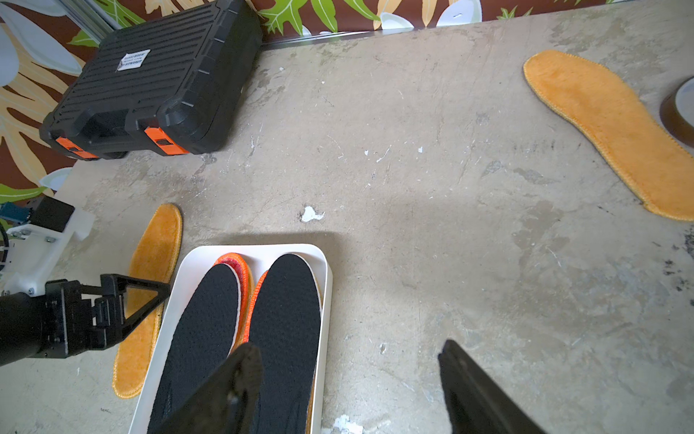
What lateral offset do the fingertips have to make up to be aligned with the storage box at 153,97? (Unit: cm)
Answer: From here, 28.8 cm left.
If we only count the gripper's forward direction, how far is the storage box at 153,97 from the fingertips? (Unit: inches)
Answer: 13.0 in in the pointing direction.
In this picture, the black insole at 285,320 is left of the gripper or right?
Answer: Pretty sure it's left.
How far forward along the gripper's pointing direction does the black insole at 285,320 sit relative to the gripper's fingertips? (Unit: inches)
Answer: 4.3 in.
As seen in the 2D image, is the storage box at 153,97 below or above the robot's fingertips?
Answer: In the 2D image, the storage box at 153,97 is above the robot's fingertips.
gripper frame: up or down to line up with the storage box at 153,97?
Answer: In the gripper's own frame, pointing straight at the storage box at 153,97 requires the gripper to move up.
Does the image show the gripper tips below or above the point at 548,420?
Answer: In the image, the gripper tips are above the point at 548,420.
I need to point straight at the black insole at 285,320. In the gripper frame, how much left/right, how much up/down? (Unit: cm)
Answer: Move the gripper 6.0 cm left and 10.4 cm down.
